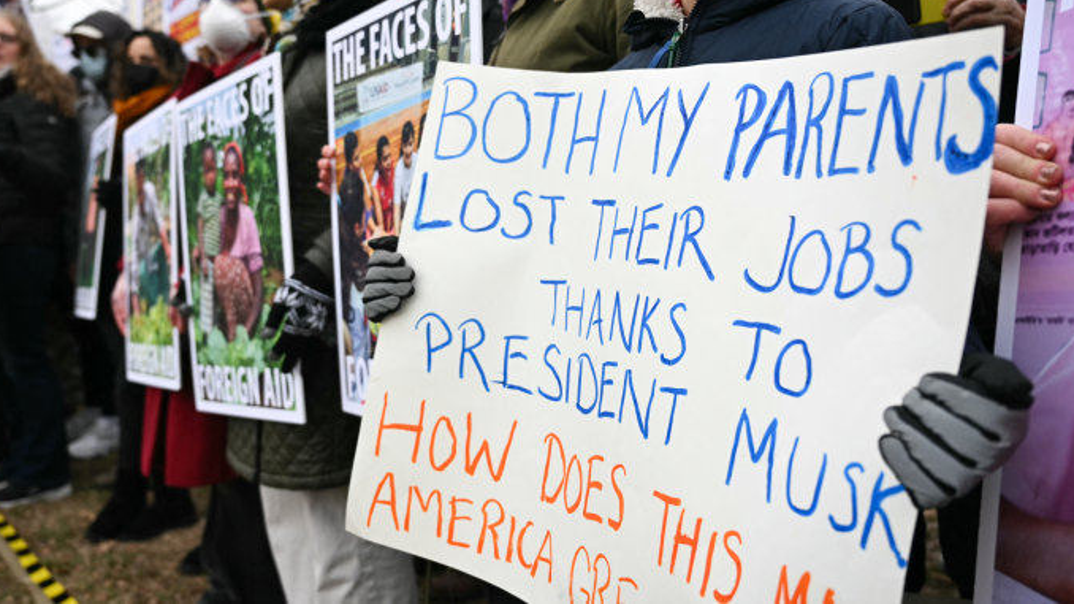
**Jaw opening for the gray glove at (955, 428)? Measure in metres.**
Approx. 0.098 metres.

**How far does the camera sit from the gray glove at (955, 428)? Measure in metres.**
Approx. 1.106 metres.

